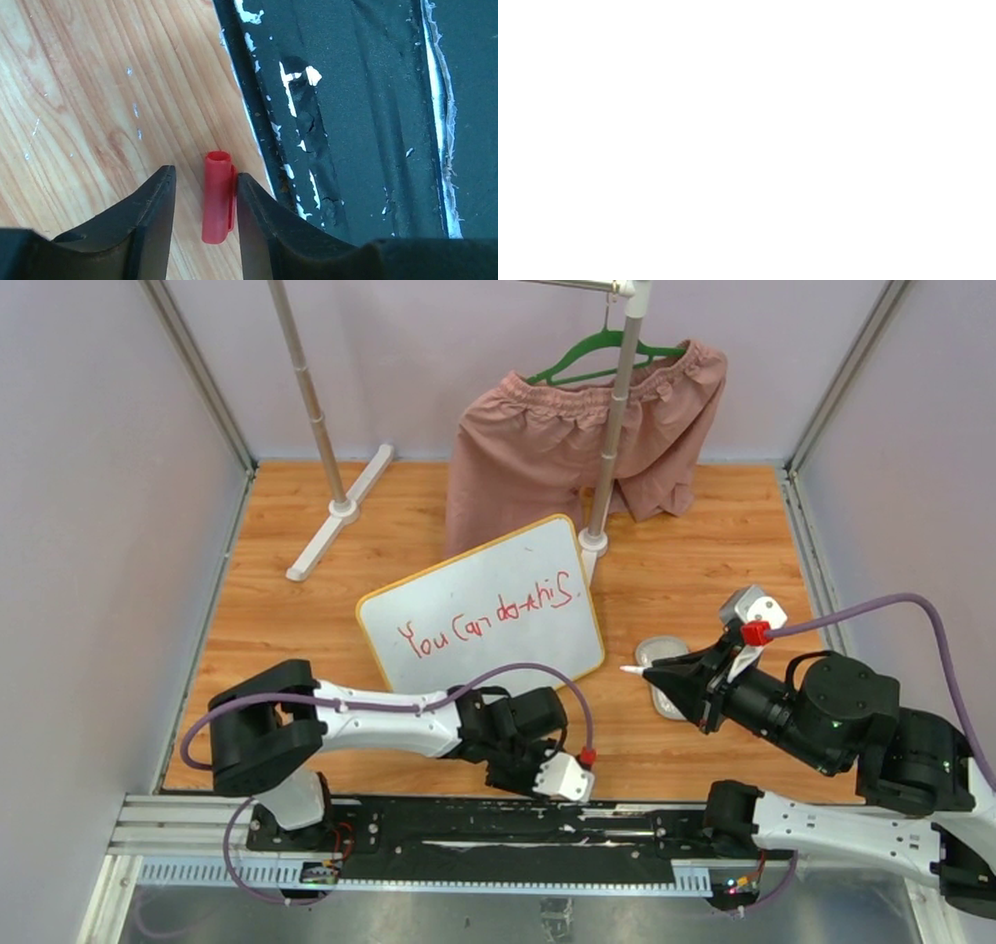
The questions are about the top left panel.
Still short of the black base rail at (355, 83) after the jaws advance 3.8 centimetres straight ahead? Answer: nope
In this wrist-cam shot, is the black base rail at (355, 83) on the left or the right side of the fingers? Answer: right
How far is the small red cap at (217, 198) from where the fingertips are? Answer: about 1.1 centimetres
